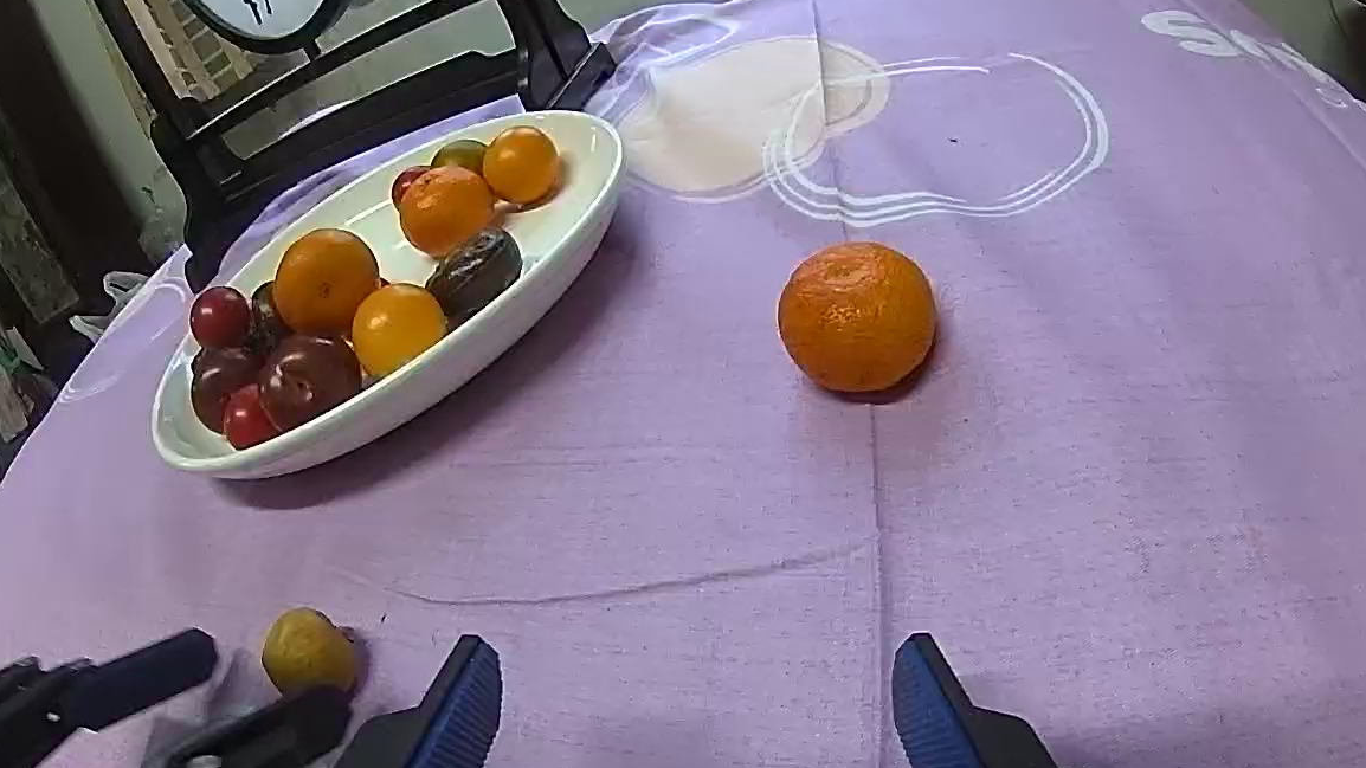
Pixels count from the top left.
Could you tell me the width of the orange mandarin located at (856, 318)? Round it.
~4 cm

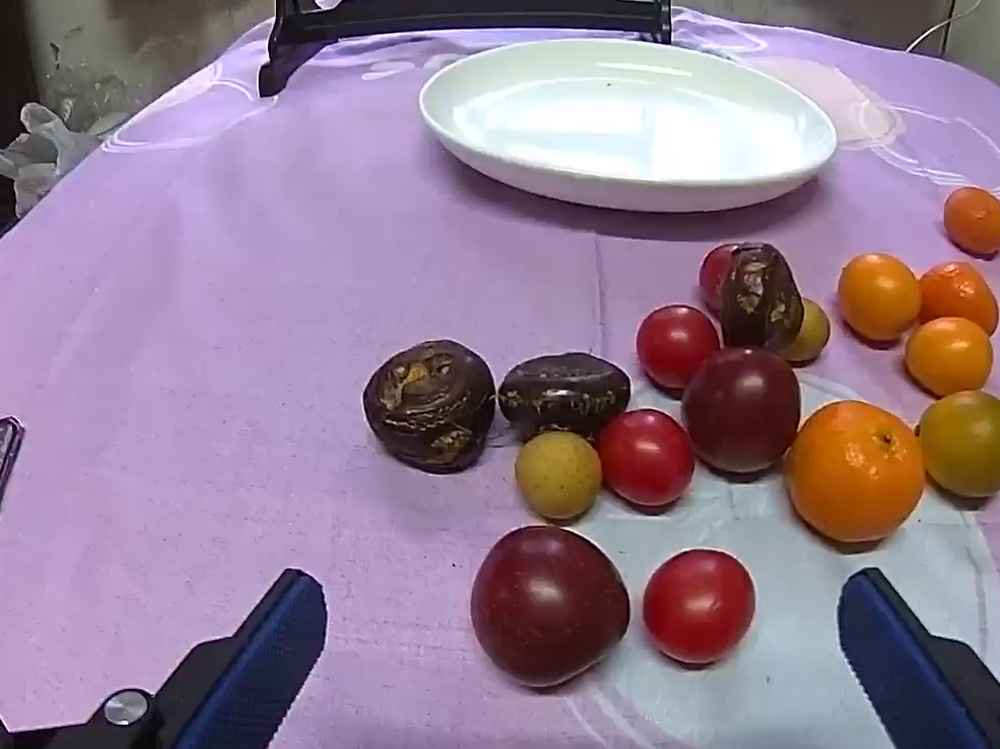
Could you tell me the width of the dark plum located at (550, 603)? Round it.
~4 cm

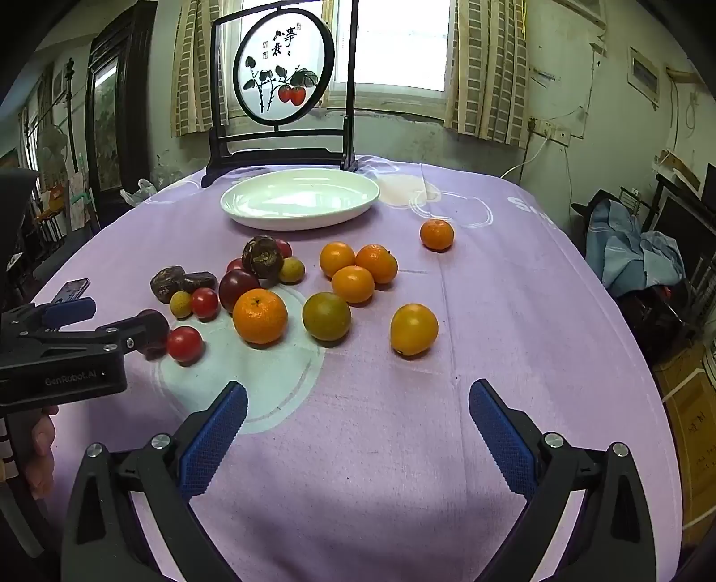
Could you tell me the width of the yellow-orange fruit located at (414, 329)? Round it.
~4 cm

